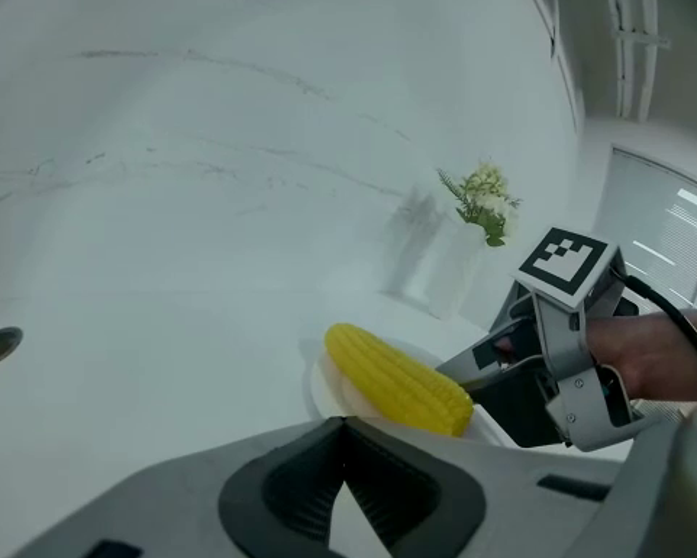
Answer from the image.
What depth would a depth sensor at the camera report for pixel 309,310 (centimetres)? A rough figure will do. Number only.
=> 33
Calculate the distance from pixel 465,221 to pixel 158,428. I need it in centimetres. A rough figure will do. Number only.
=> 57
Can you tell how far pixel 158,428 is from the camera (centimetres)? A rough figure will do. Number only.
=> 10
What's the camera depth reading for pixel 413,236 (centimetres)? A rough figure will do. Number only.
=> 51
